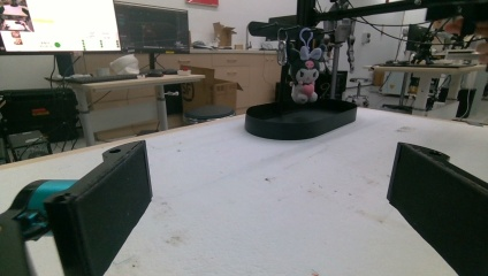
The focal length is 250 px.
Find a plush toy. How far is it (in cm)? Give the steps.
Location: (304, 59)
Edge pixels: (305, 46), (305, 102)
Apparent size = 102 - 46 = 56 px
Physical size ≈ 12.0 cm
Distance = focal length · physical size / apparent size = 250 · 12.0 / 56 = 53.6 cm
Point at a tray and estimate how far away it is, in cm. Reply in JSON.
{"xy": [279, 116], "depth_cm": 57.5}
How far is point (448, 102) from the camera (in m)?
2.336
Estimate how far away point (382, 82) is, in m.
4.595
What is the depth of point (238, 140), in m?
0.419
